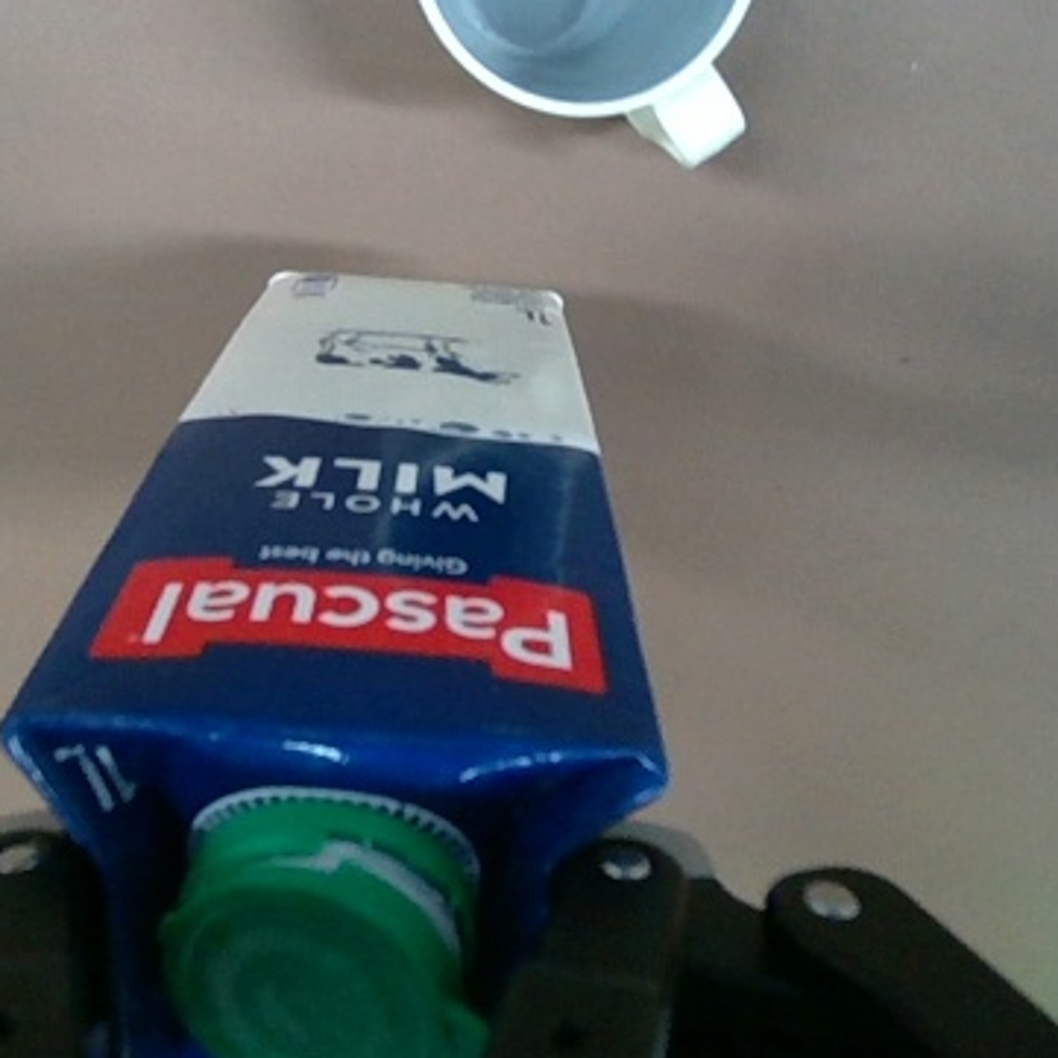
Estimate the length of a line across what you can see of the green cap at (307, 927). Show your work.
Physical span ≈ 3.2 cm
Opposite edges: (162, 927), (470, 927)
Span in pixels = 470 - 162 = 308 px
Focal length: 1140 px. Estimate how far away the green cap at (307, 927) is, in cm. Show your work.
Distance = focal length × physical span / span in pixels = 1140 × 3.2 / 308 = 11.8 cm
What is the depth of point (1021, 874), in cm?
47.9
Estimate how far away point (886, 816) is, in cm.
46.6
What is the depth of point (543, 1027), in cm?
8.5
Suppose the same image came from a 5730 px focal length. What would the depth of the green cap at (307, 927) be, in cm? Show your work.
Distance = focal length × physical span / span in pixels = 5730 × 3.2 / 308 = 59.5 cm
